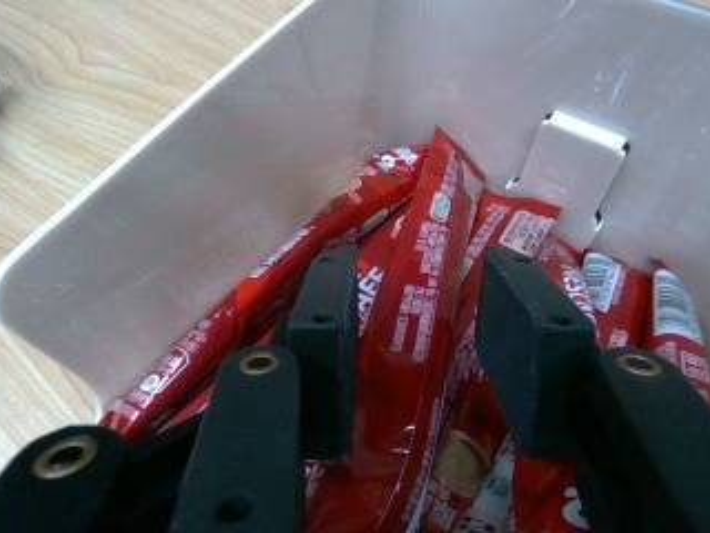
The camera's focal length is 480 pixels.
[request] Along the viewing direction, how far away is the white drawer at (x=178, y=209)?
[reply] approx. 105 millimeters
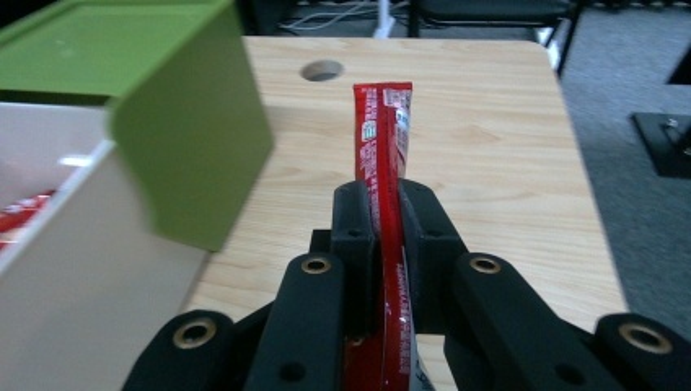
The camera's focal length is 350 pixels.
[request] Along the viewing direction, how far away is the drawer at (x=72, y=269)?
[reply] approx. 145 millimeters
